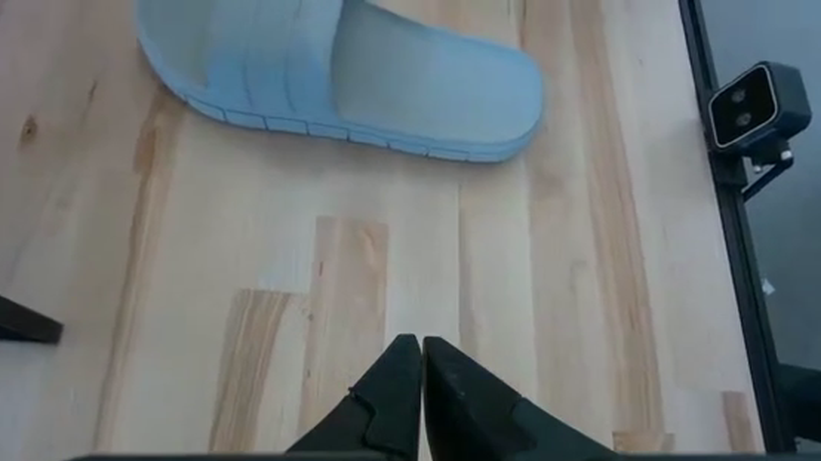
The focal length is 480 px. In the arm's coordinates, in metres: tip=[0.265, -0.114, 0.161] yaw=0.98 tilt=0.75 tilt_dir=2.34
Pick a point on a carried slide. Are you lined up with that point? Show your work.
Carried slide: pixel (311, 67)
Spot straight below the gripper: (341, 416)
Offset right in the picture ~ -0.027 m
Offset up in the picture ~ 0.177 m
Picture right, in the arm's axes = (cos(yaw), sin(yaw)) = (cos(0.98), sin(0.98)) = (0.557, 0.830)
Picture up, in the arm's axes = (-sin(yaw), cos(yaw)) = (-0.830, 0.557)
Move = offset right * picture right + offset up * picture up = -0.027 * (0.557, 0.830) + 0.177 * (-0.830, 0.557) = (-0.162, 0.076) m
New position = tip + move = (0.265, -0.114) + (-0.162, 0.076) = (0.103, -0.038) m
Length of the move = sqrt((-0.162)**2 + 0.076**2) = 0.179 m
Lined up (within 0.02 m)? 0.179 >= 0.02, so no
